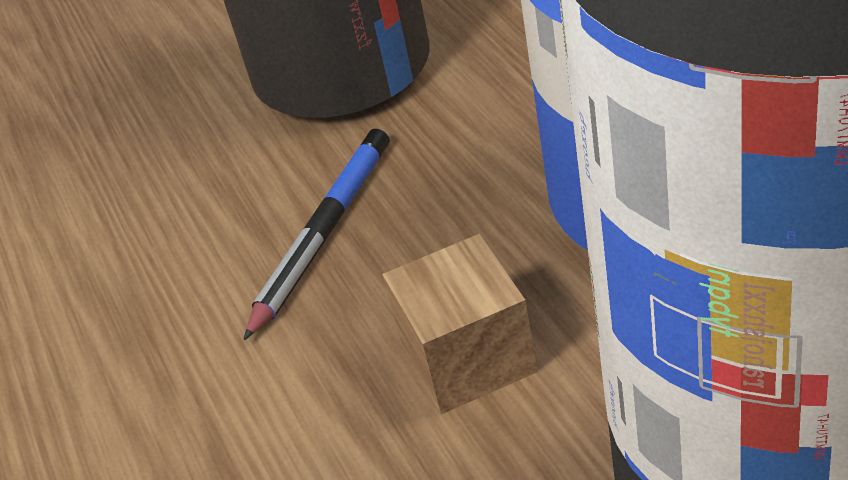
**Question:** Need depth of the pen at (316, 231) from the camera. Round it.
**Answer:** 37 centimetres

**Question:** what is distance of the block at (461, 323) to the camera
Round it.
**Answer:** 31 centimetres

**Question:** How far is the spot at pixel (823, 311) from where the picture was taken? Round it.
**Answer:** 19 centimetres

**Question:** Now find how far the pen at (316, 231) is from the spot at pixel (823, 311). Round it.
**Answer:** 20 centimetres

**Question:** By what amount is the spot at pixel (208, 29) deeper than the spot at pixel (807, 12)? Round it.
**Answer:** 32 centimetres

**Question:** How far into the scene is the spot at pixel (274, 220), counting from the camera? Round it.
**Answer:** 39 centimetres

